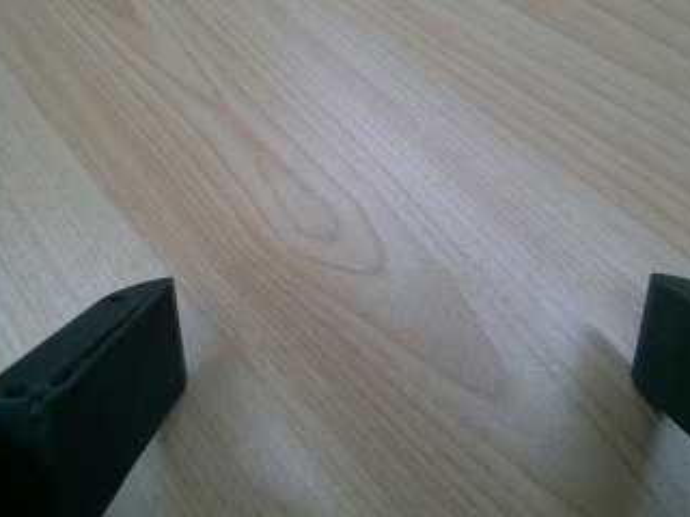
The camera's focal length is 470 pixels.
What depth would a depth sensor at the camera report for the point at (281, 384)? Roughly is fine. Say it as you would aloud.
ten centimetres
How far from the camera would you say the point at (240, 212) is? Roughly is fine. Say it as you would aloud.
twelve centimetres
Estimate the distance that separates the point at (619, 434) and the point at (281, 384). Roughly is fine. Say it as you would aloud.
seven centimetres
What depth does the camera see the point at (671, 298) at? Roughly is fine. Say it as you would aloud.
seven centimetres
